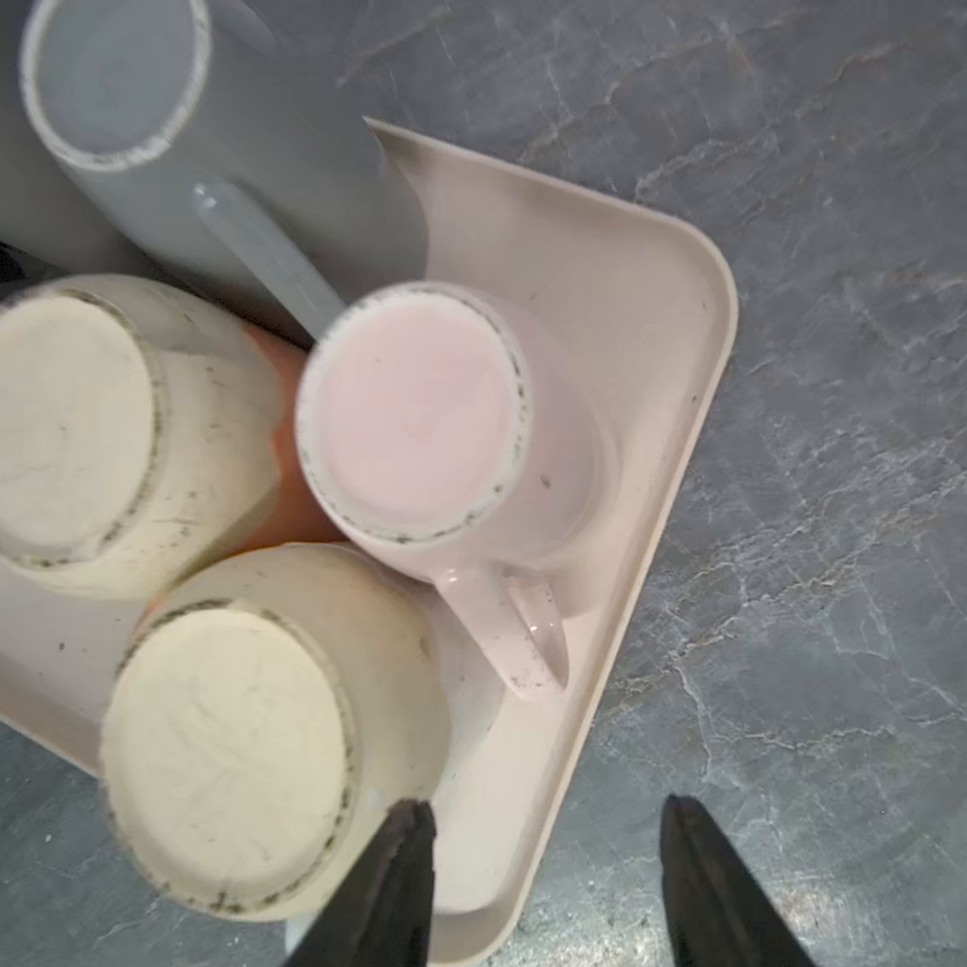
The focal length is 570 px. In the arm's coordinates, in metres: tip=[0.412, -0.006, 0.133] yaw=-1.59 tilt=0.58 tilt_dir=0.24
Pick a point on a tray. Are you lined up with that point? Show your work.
Tray: pixel (632, 306)
Spot straight below the gripper: (590, 685)
Offset right in the picture ~ 0.017 m
Offset up in the picture ~ 0.130 m
Picture right, in the arm's axes = (cos(yaw), sin(yaw)) = (cos(-1.59), sin(-1.59)) = (-0.019, -1.000)
Picture up, in the arm's axes = (-sin(yaw), cos(yaw)) = (1.000, -0.019)
Move = offset right * picture right + offset up * picture up = 0.017 * (-0.019, -1.000) + 0.130 * (1.000, -0.019) = (0.130, -0.019) m
New position = tip + move = (0.412, -0.006) + (0.130, -0.019) = (0.542, -0.025) m
Length of the move = sqrt(0.130**2 + (-0.019)**2) = 0.131 m
Lined up (within 0.02 m)? 0.131 >= 0.02, so no
